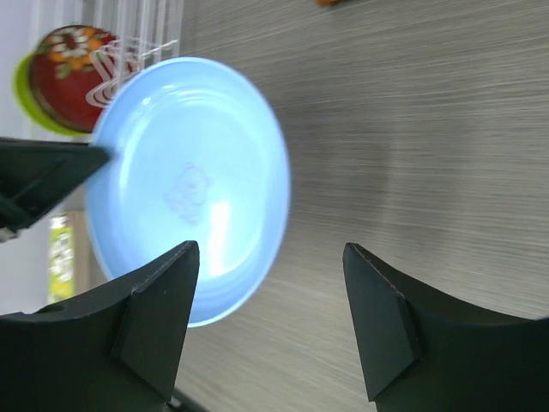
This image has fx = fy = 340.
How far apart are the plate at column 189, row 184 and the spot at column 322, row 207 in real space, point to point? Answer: 5.8in
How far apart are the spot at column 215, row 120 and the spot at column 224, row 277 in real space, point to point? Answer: 4.5in
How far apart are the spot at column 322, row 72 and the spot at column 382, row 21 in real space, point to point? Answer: 2.9in
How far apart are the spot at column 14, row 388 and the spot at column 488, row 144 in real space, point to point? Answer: 12.1in
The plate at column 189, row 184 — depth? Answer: 10.5in
